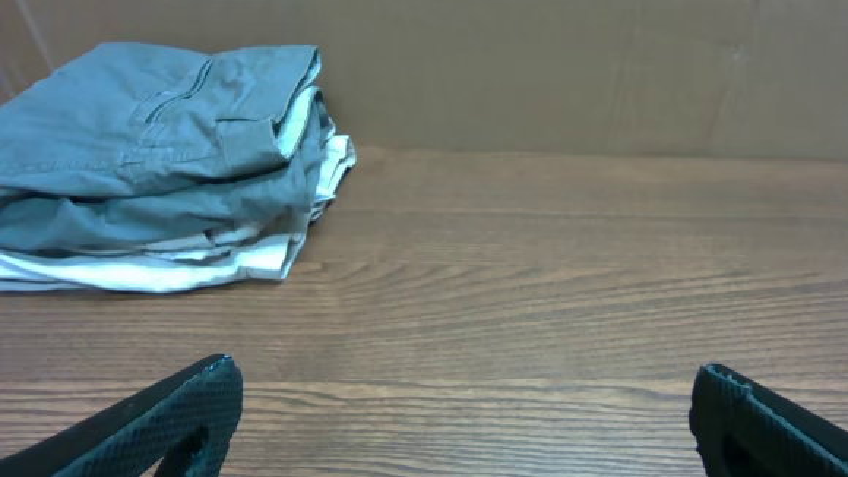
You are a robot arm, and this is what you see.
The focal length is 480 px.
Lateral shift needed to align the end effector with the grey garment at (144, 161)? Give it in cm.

Left by 23.4 cm

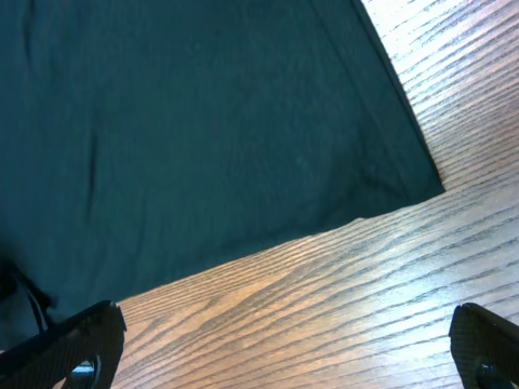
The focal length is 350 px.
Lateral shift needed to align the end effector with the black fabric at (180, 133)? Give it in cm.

Left by 7.5 cm

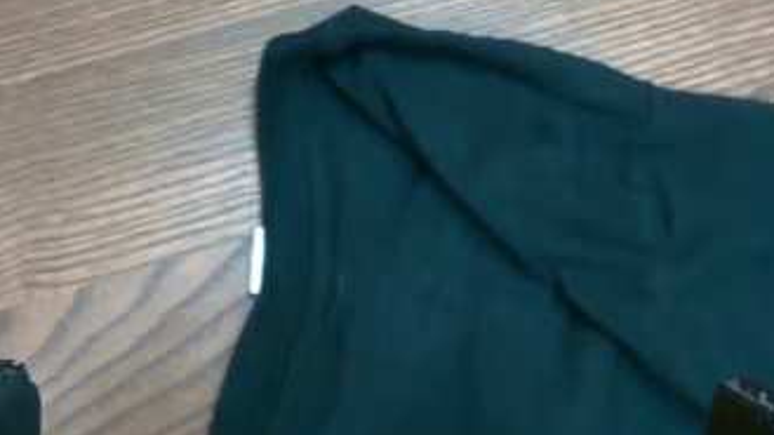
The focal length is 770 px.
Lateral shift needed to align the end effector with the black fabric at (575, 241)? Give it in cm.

Right by 8.0 cm

